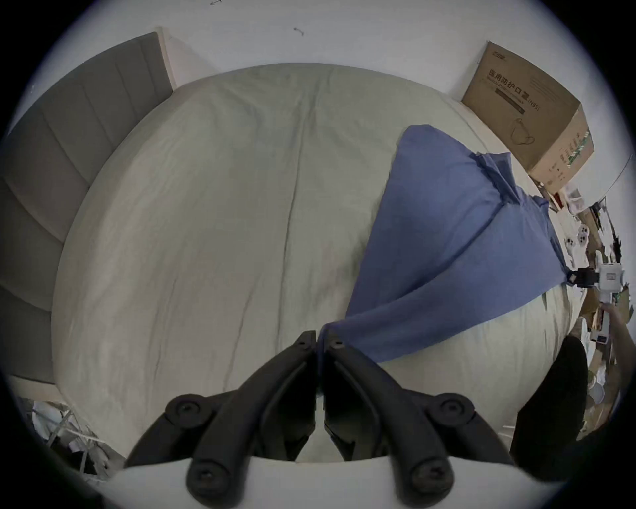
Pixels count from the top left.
**Question:** How far does the spot at (x=478, y=226) lie from the point of view of this shot?
**Answer:** 201mm

**Question:** What distance separates the spot at (x=279, y=147) from the camera?
**Answer:** 233mm

**Question:** what is distance of the spot at (x=428, y=247) to the camera
**Answer:** 184mm

**Question:** Not the pixel distance, the real one: how far is the spot at (x=351, y=297) from the spot at (x=279, y=147)?
**Answer:** 218mm

